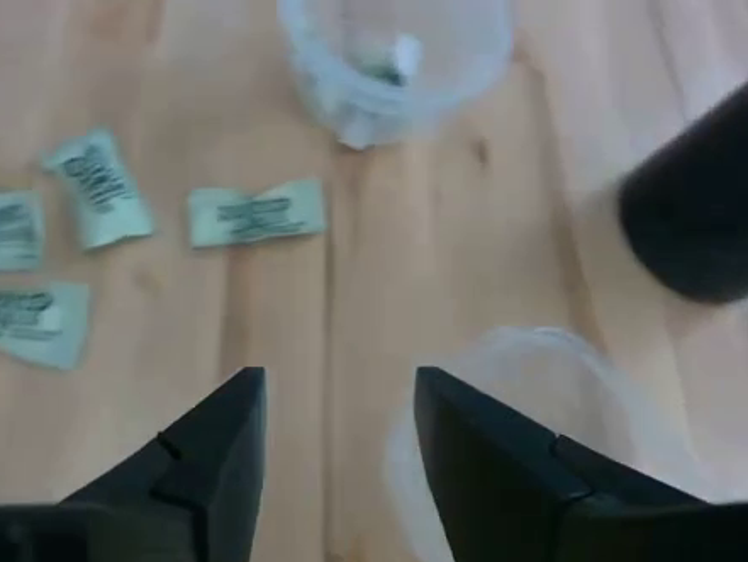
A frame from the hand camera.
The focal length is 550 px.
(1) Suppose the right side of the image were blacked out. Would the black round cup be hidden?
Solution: Yes.
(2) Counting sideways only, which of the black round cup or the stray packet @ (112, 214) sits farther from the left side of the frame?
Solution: The black round cup.
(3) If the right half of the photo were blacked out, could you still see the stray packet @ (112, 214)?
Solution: Yes.
